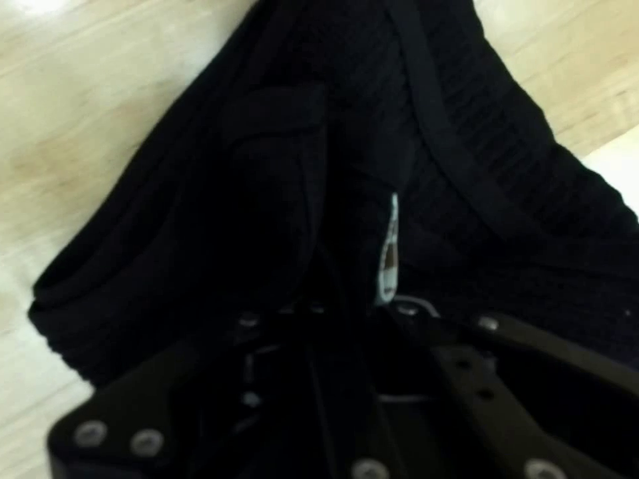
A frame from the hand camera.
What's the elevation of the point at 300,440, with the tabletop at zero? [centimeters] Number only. 10.0
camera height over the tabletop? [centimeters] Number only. 17.8
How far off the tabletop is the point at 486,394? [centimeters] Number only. 10.4
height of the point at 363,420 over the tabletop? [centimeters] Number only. 10.9
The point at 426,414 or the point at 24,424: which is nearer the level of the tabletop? point at 24,424
